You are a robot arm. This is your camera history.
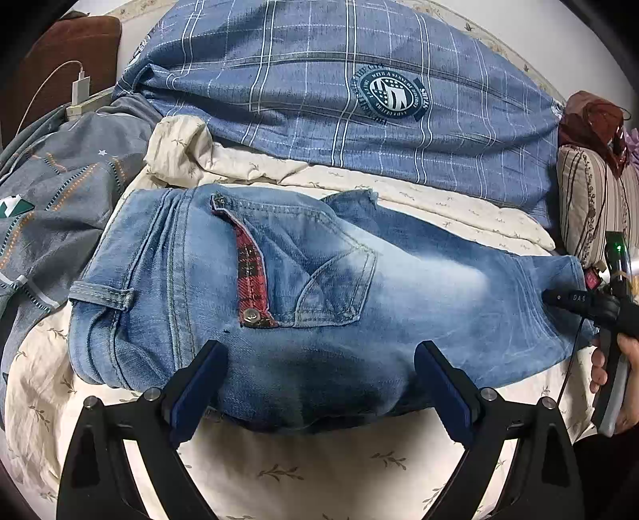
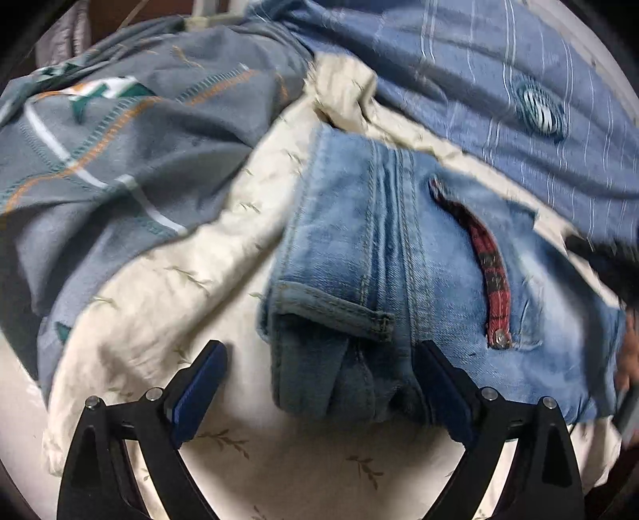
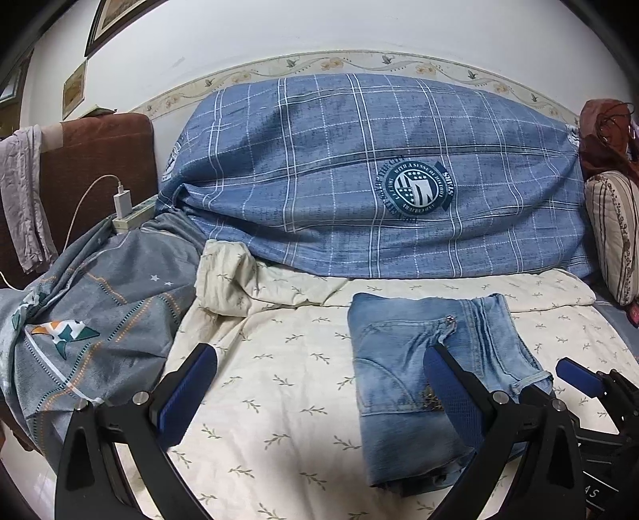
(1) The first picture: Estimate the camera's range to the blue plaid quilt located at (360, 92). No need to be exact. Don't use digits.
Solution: three hundred thirty-five millimetres
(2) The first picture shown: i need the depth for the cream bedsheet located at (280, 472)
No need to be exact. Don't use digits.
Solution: one hundred eight millimetres
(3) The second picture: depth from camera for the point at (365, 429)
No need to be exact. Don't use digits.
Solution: one hundred five millimetres
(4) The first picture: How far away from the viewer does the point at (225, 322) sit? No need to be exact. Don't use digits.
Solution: one hundred twenty-seven millimetres
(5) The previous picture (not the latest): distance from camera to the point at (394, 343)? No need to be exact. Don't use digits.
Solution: ninety-seven millimetres
